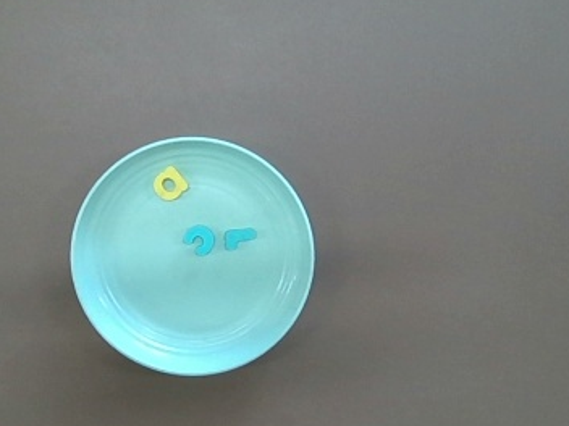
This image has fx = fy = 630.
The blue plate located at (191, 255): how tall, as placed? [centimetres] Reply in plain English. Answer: I'd say 2 cm.
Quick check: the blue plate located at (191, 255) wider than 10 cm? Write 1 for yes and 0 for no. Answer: 1
